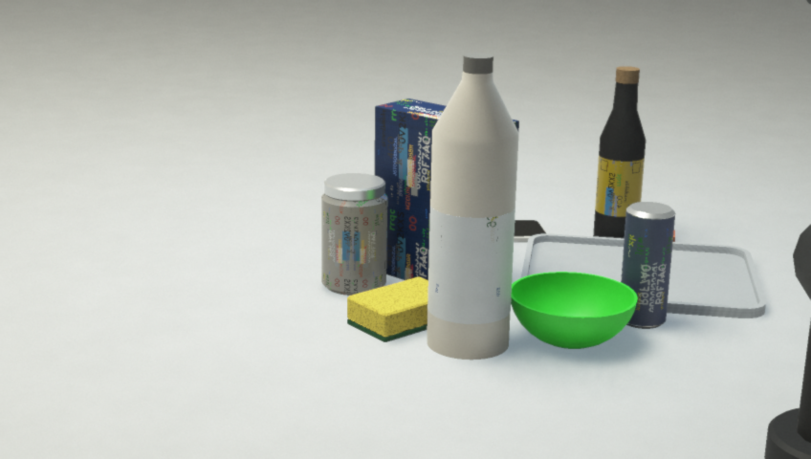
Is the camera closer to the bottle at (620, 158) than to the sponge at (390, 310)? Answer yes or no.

no

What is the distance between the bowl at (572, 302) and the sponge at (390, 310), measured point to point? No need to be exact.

0.2 meters

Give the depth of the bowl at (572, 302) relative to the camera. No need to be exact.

1.4 meters

